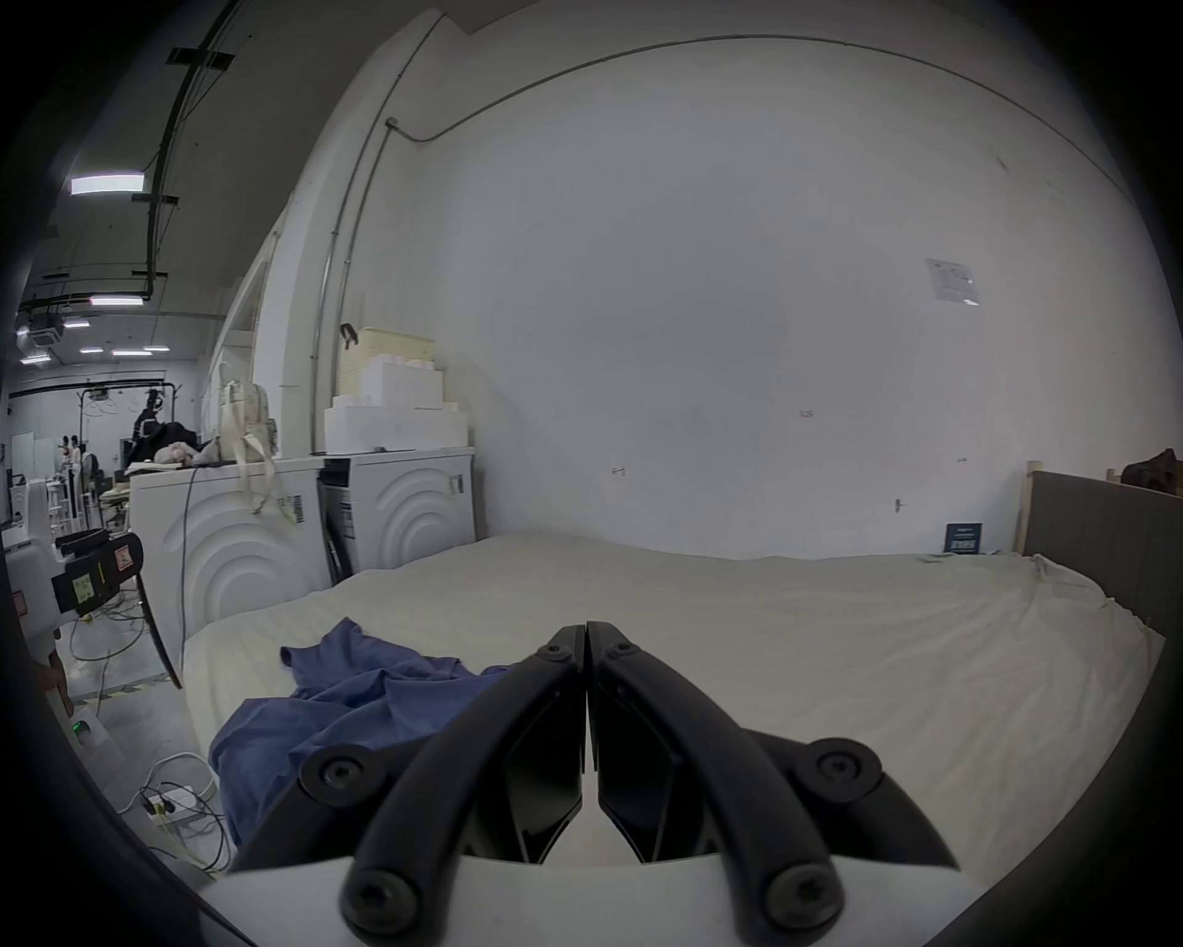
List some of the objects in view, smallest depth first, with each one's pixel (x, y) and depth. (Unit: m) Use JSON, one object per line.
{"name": "white foam block", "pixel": [349, 428], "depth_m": 0.902}
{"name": "white washing machine", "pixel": [391, 510], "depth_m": 1.012}
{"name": "white foam block", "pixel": [380, 383], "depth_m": 1.017}

